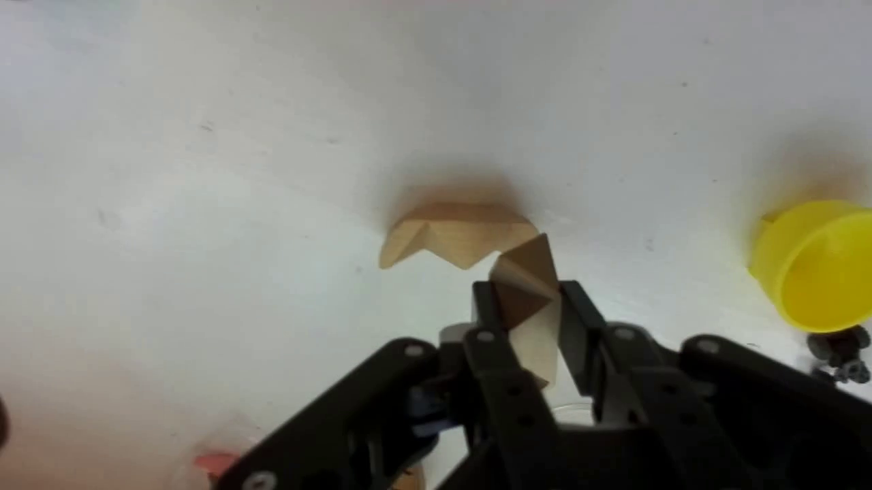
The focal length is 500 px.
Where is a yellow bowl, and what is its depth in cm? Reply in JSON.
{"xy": [809, 267], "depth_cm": 23.7}
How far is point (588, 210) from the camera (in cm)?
22.7
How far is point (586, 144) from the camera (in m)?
0.214
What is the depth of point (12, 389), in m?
0.261
